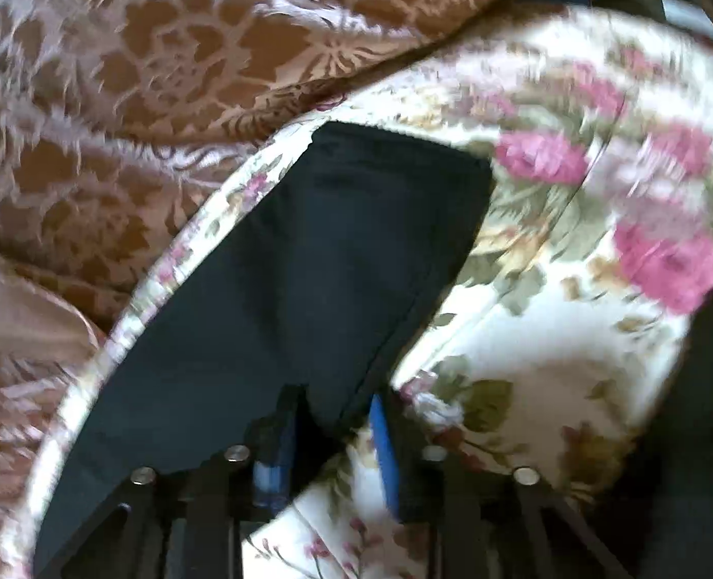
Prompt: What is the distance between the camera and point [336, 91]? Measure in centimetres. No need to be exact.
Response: 30cm

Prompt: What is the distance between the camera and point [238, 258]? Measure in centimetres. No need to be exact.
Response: 17cm

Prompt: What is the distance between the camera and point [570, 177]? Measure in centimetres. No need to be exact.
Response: 13cm

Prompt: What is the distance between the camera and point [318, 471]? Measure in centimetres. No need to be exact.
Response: 11cm

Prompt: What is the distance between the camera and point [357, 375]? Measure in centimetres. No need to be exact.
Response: 12cm

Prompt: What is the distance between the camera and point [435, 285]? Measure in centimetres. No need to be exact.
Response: 13cm

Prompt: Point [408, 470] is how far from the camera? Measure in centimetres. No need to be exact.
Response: 7cm

